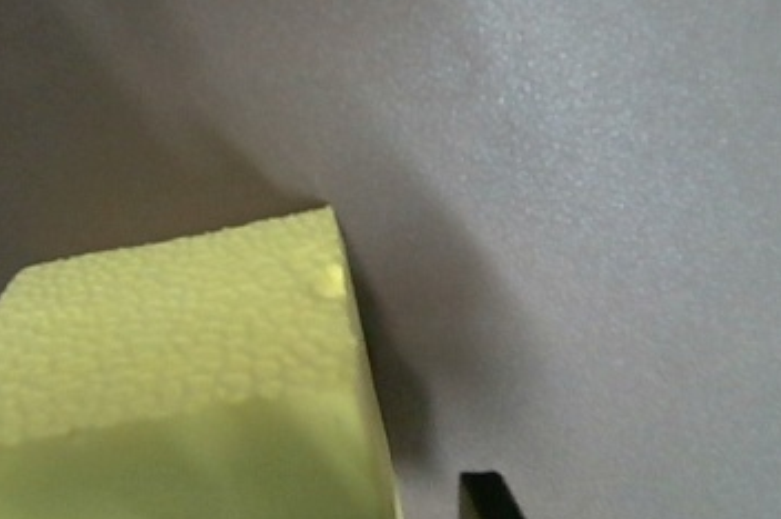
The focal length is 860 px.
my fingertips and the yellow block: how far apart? 0.069 meters
